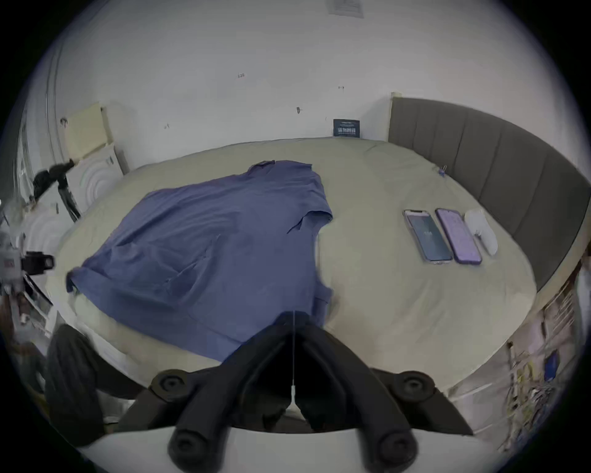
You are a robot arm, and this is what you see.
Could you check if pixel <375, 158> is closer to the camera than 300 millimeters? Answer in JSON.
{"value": false}
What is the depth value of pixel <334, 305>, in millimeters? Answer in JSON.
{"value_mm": 211}
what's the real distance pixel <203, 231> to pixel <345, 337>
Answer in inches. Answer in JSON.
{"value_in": 12.2}
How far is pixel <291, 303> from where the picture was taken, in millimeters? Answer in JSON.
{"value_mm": 215}
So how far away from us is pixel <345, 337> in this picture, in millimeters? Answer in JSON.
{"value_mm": 179}
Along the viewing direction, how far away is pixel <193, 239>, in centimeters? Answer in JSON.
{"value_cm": 30.6}
